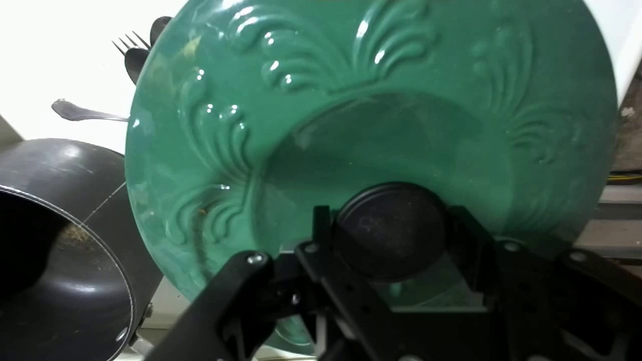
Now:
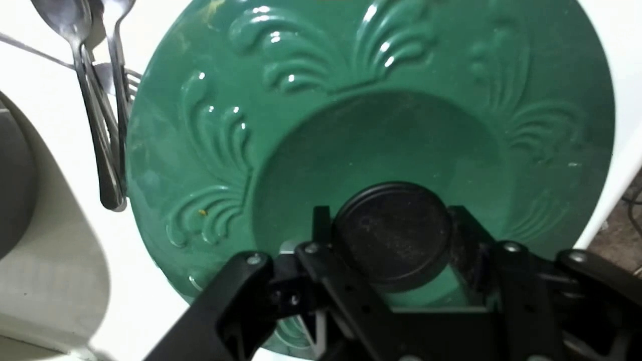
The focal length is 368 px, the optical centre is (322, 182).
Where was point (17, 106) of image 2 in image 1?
hidden
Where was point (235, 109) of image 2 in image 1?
moved
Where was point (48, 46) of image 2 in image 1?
hidden
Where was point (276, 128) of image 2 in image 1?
moved
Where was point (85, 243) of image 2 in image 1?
hidden
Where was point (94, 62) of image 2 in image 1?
hidden
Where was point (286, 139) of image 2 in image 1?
moved
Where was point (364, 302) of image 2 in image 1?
on the gripper
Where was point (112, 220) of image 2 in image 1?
hidden
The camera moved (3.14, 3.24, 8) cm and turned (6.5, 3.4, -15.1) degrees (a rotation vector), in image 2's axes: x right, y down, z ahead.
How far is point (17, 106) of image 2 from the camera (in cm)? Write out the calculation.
Same point in image 1: hidden, so can't triangulate
Estimated depth ≈ 26.8 cm
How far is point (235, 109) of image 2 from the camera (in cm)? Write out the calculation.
Same point in image 1: it moved, so can't triangulate
Estimated depth ≈ 13.4 cm
